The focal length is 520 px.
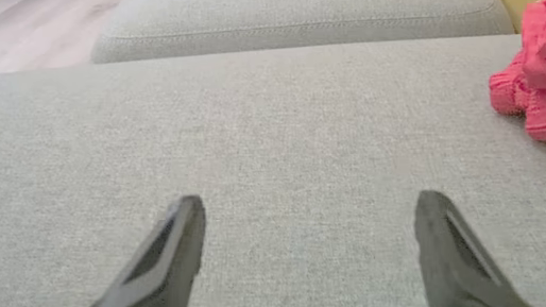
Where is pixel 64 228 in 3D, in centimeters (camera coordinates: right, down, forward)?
(-10.1, 3.7, 25.9)

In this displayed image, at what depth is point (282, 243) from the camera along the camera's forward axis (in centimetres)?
23.3

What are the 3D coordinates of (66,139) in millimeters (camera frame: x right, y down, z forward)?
(-129, -8, 335)

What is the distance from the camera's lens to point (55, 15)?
7.014ft

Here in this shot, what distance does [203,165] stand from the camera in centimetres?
29.0

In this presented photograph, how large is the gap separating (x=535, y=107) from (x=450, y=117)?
0.051 meters

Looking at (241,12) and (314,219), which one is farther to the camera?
(241,12)

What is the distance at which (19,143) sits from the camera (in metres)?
0.338

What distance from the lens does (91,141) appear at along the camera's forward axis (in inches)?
12.92

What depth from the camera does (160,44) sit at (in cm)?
68.5

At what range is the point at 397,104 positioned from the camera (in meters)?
0.331

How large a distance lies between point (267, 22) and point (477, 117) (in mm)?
406

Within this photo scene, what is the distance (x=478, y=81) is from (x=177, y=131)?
20.3 cm

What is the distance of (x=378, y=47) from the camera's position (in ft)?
1.464

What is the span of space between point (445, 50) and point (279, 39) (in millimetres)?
295

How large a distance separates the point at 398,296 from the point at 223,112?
0.182 metres

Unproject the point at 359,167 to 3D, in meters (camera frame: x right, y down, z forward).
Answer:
(0.046, 0.007, 0.273)

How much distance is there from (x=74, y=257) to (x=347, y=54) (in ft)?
0.902

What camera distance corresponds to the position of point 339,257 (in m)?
0.223
